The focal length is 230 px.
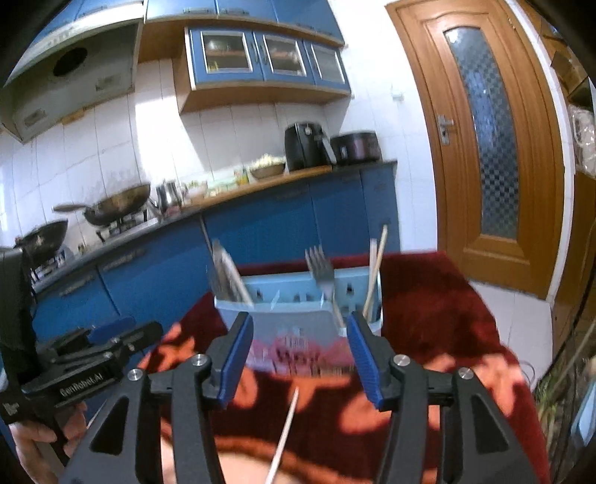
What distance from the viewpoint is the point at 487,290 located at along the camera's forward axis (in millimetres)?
1034

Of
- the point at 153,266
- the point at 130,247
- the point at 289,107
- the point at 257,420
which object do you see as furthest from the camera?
the point at 289,107

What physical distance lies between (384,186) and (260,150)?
0.79 metres

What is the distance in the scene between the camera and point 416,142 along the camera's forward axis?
1.14 meters

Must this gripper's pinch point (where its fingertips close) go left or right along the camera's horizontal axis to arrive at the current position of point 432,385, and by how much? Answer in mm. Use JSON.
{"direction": "right", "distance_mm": 48}

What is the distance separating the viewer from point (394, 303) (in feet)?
1.12

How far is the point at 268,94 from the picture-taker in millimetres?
1044

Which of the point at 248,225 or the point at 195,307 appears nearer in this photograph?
the point at 195,307

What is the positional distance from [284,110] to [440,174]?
107.9cm

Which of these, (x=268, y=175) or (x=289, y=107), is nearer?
(x=268, y=175)

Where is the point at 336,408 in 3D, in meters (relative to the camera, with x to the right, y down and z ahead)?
(0.040, 0.159, 0.201)

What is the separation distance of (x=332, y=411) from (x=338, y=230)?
943 millimetres

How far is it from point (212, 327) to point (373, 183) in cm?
115.3

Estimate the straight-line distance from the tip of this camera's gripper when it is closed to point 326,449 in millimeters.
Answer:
148

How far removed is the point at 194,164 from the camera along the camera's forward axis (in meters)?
1.05

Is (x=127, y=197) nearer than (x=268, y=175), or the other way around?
(x=127, y=197)

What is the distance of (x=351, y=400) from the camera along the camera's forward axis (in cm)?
20.6

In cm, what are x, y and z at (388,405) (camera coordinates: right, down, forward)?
(3.1, 5.1, 6.3)

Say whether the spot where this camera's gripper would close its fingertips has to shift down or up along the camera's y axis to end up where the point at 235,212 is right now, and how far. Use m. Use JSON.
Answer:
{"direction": "up", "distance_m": 0.191}

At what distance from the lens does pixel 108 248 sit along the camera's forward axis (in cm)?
48.6

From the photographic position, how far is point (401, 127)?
45.54 inches

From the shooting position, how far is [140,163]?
0.86 m

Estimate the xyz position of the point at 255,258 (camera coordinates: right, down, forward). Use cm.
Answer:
(-15.6, 0.1, 82.3)

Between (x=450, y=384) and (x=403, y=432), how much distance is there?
0.04 metres

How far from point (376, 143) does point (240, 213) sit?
101.2 cm

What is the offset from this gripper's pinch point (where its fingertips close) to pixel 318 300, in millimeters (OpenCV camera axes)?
(24, 15, 150)

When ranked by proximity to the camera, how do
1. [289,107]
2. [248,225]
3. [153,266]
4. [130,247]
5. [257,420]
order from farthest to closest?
1. [289,107]
2. [248,225]
3. [153,266]
4. [130,247]
5. [257,420]
